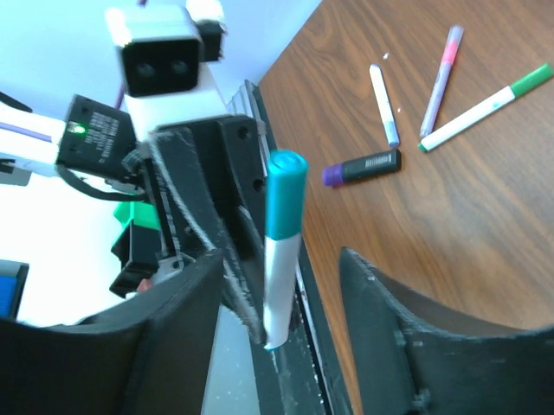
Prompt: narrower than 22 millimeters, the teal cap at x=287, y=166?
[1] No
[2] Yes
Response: 2

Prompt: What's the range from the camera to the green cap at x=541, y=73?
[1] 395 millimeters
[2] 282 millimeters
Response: 2

